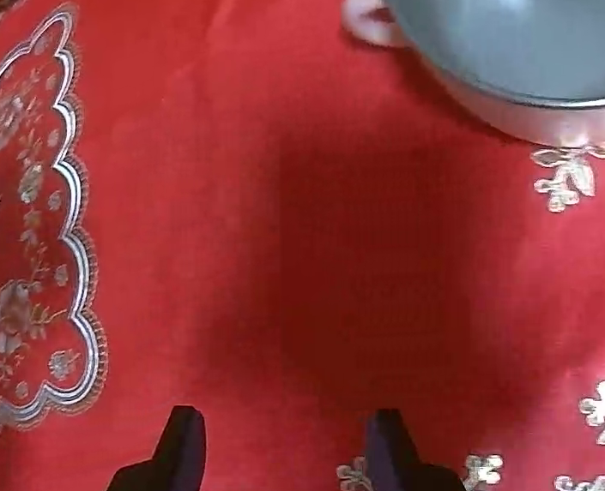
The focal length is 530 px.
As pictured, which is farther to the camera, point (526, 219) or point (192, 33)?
point (192, 33)

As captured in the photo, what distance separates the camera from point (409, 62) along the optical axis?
187 mm

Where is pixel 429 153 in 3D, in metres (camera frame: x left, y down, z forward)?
(-0.044, -0.032, 0.178)

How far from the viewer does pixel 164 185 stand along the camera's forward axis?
0.773 feet

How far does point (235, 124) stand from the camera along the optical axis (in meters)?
0.221

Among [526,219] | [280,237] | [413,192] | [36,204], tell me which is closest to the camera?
[526,219]

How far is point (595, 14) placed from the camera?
14.9cm

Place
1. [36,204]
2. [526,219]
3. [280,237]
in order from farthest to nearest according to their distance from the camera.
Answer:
[36,204], [280,237], [526,219]

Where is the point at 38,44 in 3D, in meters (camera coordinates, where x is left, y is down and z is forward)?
(0.187, -0.148, 0.326)

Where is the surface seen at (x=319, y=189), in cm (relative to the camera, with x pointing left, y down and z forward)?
(-0.6, -2.1, 19.6)

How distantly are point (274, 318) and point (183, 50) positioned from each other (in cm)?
14.4

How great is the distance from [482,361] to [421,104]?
0.091 m

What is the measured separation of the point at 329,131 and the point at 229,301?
7.7cm

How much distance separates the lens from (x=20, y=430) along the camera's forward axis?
0.264 m

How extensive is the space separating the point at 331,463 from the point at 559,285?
98mm

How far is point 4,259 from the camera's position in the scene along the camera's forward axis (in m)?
0.295

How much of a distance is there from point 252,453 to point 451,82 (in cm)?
14.7

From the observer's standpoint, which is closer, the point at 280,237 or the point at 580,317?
the point at 580,317

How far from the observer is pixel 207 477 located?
0.648 feet

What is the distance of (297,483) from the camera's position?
0.586 feet

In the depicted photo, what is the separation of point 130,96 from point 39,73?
0.364 ft

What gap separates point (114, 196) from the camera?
25.1 cm
